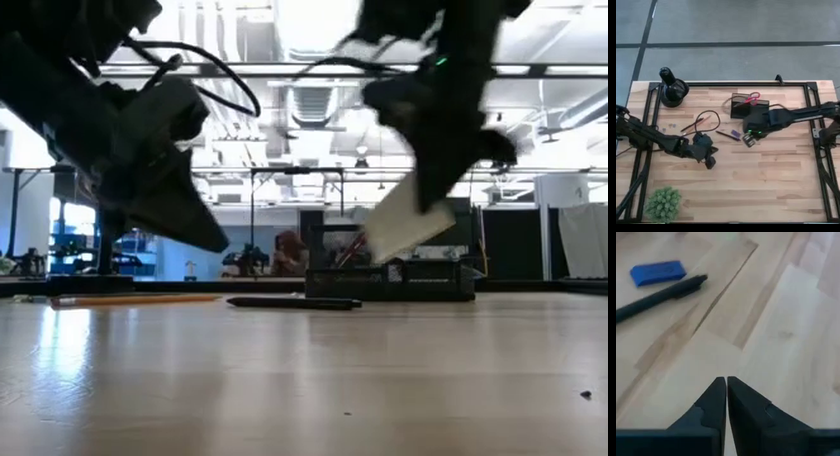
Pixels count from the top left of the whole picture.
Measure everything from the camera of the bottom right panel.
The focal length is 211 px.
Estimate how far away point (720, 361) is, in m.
0.17
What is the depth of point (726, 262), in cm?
23.5
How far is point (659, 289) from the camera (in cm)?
19.3
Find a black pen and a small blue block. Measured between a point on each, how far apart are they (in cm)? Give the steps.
Black pen: at (631, 310), depth ≈ 17.0 cm
Small blue block: at (657, 273), depth ≈ 19.5 cm
Gap in the image plane ≈ 4.2 cm
Depth gap = 19.5 − 17.0 = 2.5 cm
Total distance = √(gap in the image plane² + depth gap²) = √(4.2² + 2.5²) = 4.9 cm
